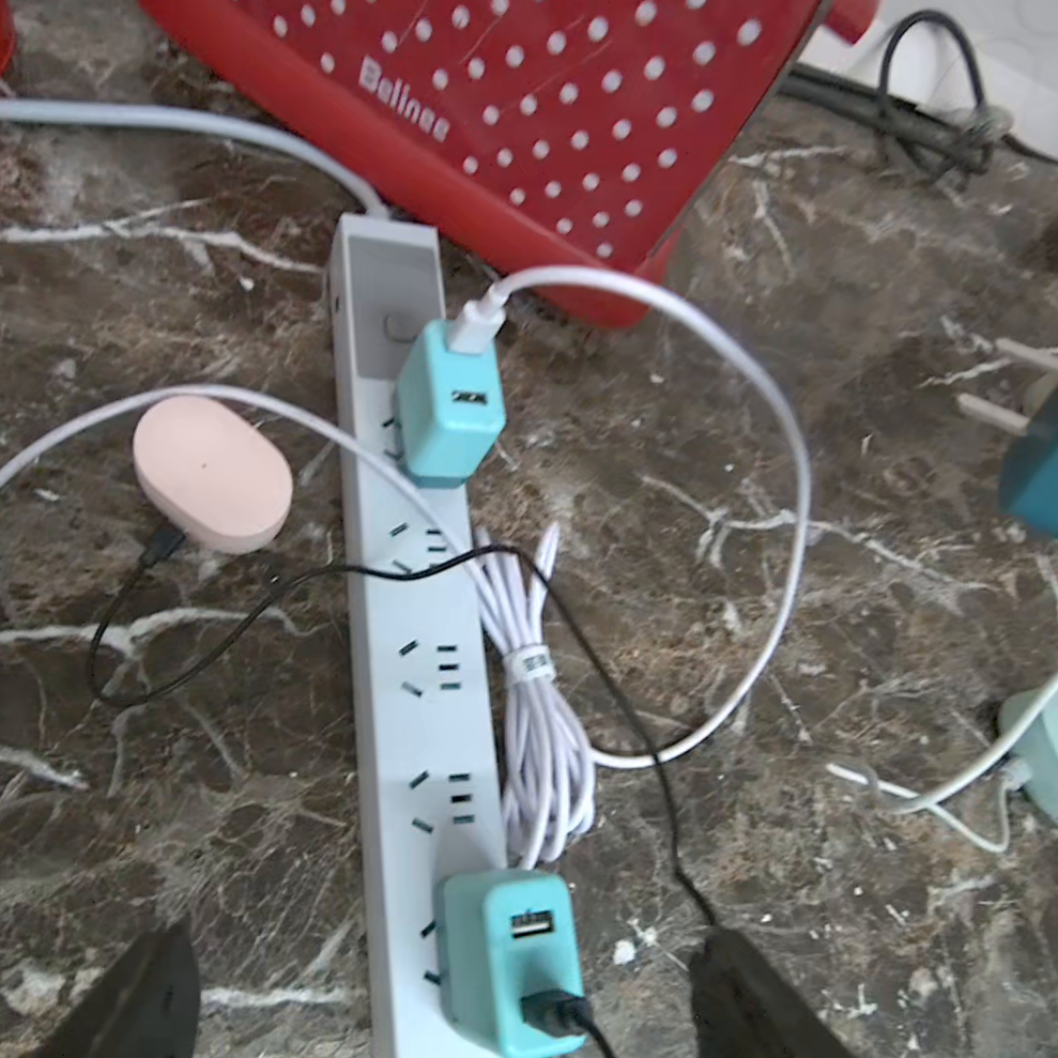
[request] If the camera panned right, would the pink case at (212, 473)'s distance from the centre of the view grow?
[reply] yes
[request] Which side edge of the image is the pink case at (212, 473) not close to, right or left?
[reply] right
